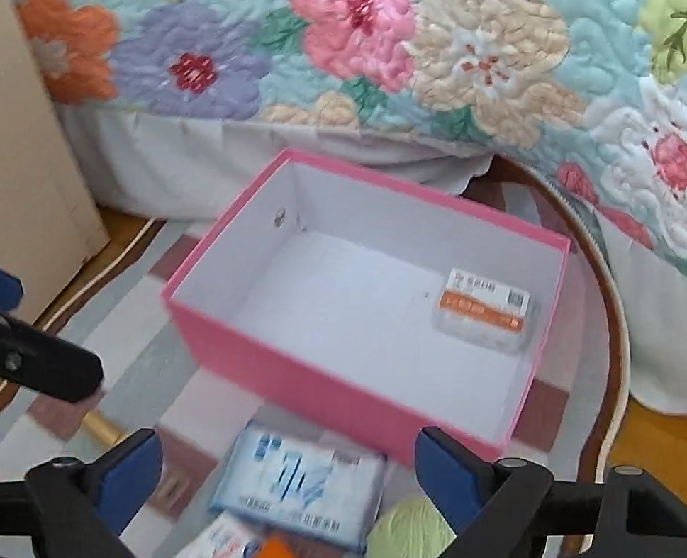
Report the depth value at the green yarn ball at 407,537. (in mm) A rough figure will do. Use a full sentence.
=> The distance between the lens and the green yarn ball at 407,537 is 308 millimetres.
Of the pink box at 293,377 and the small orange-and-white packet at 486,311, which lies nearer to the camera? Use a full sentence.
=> Of the pink box at 293,377 and the small orange-and-white packet at 486,311, the shallower in depth is the pink box.
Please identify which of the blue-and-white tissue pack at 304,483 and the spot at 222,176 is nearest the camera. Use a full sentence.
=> Of the blue-and-white tissue pack at 304,483 and the spot at 222,176, the shallower in depth is the blue-and-white tissue pack at 304,483.
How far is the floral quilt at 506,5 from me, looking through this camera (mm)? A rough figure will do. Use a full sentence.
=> The scene depth at the floral quilt at 506,5 is 311 millimetres.
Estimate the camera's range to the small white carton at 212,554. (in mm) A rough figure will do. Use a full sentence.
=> The small white carton at 212,554 lies at roughly 343 millimetres from the camera.
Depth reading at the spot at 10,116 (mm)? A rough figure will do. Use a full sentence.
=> From where the picture was taken, the spot at 10,116 is about 400 millimetres away.
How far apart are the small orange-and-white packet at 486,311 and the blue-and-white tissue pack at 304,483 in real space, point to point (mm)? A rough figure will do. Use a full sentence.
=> The distance of the small orange-and-white packet at 486,311 from the blue-and-white tissue pack at 304,483 is about 219 millimetres.
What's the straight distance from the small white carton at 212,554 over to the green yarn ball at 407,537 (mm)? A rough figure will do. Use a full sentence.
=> Measured in 3D, the distance from the small white carton at 212,554 to the green yarn ball at 407,537 is 148 millimetres.
